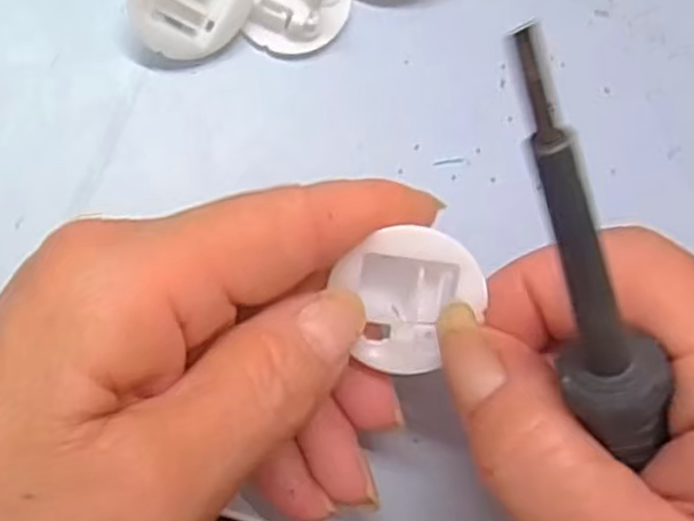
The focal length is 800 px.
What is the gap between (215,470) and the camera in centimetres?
13.2

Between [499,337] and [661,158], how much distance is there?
111 millimetres

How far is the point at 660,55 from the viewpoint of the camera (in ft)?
0.823

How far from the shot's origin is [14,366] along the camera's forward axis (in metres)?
0.126

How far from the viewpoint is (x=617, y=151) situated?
24.5 cm

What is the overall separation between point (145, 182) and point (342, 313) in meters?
0.072

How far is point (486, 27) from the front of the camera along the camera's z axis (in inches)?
9.26

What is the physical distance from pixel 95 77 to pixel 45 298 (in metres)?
0.092

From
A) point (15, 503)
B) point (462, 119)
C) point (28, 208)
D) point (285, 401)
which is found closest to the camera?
point (15, 503)

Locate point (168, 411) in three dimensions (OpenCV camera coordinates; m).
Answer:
(-0.031, 0.026, 0.132)

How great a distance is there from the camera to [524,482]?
15.0cm

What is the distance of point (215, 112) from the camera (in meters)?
0.210

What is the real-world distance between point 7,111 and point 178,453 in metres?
0.113

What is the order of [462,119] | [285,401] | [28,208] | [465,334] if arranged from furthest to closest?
1. [462,119]
2. [28,208]
3. [465,334]
4. [285,401]

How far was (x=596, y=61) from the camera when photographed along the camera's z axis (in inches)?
9.61

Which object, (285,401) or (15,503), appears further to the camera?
(285,401)

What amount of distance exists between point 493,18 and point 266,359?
136 mm

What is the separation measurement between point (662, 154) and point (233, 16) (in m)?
0.131

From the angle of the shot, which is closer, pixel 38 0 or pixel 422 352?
pixel 422 352

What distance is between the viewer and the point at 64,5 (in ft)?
0.659

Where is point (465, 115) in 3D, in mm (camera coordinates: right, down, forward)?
(32, -41, 232)

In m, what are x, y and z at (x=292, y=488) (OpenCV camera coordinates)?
(-0.013, 0.052, 0.183)

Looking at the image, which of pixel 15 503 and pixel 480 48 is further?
pixel 480 48
